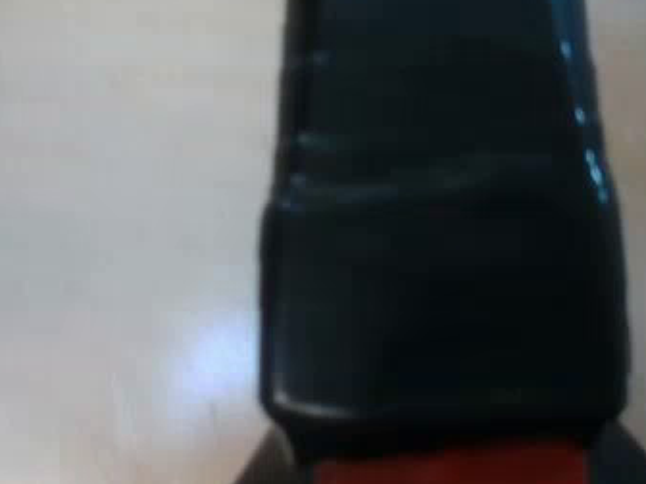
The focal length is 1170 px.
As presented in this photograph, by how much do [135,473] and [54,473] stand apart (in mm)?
17

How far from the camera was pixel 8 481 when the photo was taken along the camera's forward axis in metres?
0.266

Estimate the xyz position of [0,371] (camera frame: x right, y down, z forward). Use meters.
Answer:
(-0.070, 0.028, 0.267)

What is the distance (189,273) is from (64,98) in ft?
0.160

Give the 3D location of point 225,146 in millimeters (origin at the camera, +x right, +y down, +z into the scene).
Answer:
(-22, -22, 271)

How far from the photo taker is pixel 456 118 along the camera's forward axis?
0.086 m

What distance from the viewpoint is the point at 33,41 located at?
0.272 meters

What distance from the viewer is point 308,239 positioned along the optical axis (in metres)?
0.084

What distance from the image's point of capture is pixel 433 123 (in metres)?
0.086

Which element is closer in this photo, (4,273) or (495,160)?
(495,160)

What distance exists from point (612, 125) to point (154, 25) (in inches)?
4.28

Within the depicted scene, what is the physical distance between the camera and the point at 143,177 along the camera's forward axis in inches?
10.64

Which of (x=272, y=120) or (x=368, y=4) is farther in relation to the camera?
(x=272, y=120)

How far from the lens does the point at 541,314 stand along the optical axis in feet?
0.275

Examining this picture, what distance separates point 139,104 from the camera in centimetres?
27.1

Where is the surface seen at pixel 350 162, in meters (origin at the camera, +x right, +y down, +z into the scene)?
(0.002, -0.006, 0.085)

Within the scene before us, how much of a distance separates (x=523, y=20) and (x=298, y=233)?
0.077ft

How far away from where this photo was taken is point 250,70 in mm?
272

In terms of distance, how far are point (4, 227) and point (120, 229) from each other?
0.99 inches

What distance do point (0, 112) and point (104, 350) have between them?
59 mm

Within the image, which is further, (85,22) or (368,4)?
(85,22)
